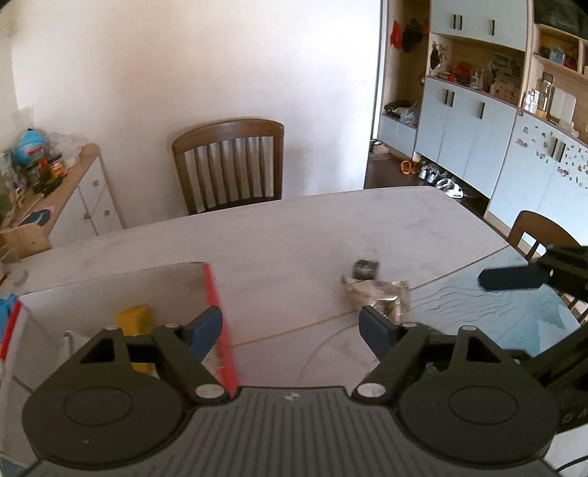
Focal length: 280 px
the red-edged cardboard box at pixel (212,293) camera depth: 253 millimeters
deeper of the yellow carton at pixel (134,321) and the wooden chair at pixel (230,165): the wooden chair
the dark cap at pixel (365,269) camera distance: 374 millimeters
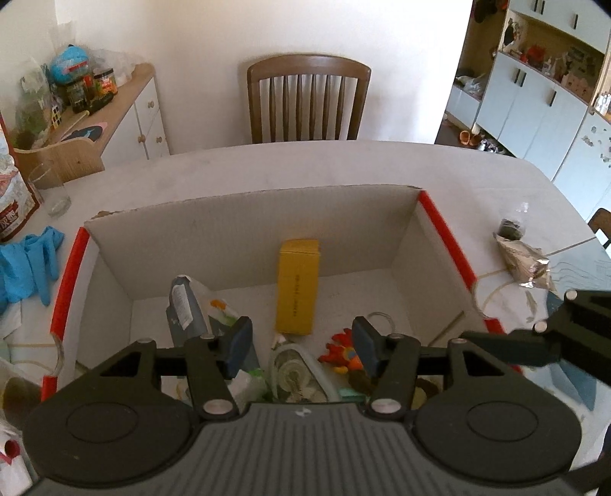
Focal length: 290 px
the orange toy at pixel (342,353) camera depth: 217 millimeters
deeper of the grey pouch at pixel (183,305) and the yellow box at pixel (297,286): the yellow box
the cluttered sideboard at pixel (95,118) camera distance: 482 millimeters
